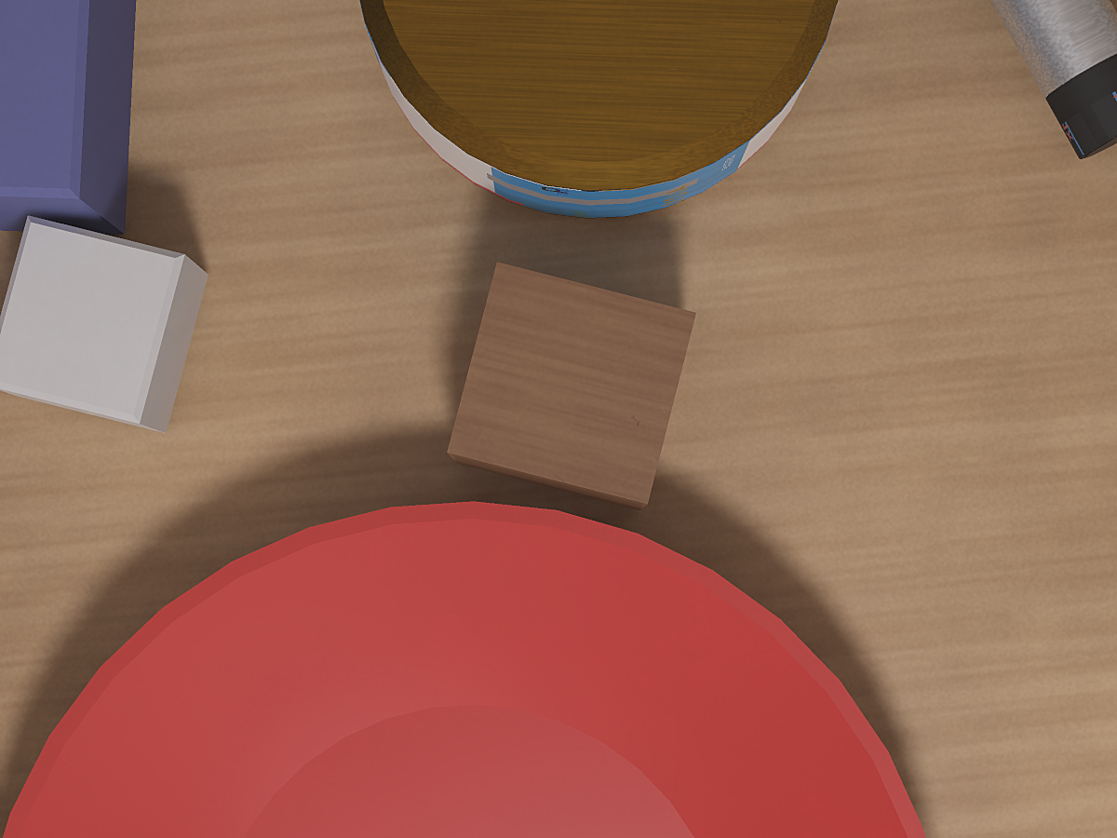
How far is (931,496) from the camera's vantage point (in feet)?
1.200

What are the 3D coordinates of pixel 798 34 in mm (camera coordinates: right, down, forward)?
(41, -66, 337)

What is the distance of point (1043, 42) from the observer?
1.172 feet

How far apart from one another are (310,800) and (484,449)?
0.075m

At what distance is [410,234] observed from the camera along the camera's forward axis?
37.0cm

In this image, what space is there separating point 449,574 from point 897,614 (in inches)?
3.31

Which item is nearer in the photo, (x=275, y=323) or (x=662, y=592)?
(x=662, y=592)

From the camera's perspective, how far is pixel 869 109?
1.219 feet

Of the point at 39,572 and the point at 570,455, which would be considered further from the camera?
the point at 39,572

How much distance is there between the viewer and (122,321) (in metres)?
0.343

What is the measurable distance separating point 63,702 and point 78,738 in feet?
0.083

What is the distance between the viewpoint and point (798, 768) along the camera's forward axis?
34.6 cm

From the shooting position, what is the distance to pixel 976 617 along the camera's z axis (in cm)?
36.4

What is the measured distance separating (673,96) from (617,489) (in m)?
0.068

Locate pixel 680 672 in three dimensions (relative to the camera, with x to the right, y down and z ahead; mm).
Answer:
(22, 45, 349)

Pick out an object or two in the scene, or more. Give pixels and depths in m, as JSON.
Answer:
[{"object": "block", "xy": [98, 323], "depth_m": 0.343}]

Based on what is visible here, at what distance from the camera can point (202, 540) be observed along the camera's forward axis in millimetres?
365
